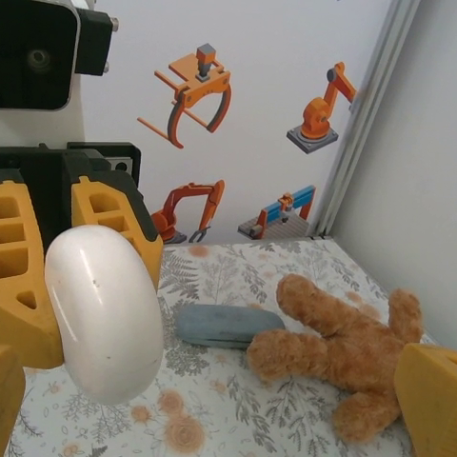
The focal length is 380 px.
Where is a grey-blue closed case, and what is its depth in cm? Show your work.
Location: (228, 326)
Edge pixels: (227, 348), (230, 306)
Size in pixels = √((230 − 227)² + (348 − 306)²) = 42 px
Real size ≈ 6.1 cm
Distance = focal length × real size ÷ size in pixels = 380 × 6.1 ÷ 42 = 55.2 cm
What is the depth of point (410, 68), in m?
0.73
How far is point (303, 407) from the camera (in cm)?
48.2
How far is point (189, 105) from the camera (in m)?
0.68
